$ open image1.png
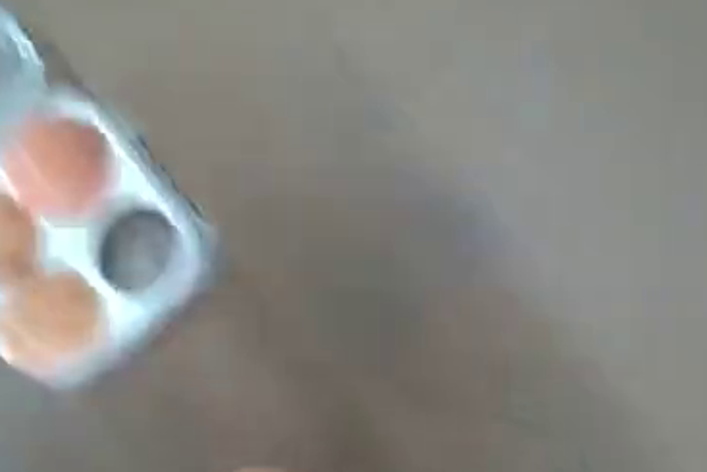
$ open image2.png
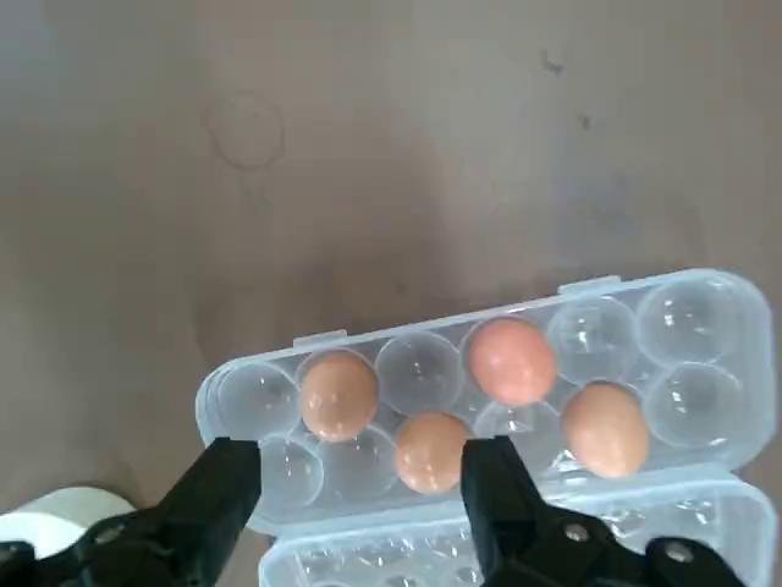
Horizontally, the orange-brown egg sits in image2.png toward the right.
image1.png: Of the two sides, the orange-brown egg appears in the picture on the left.
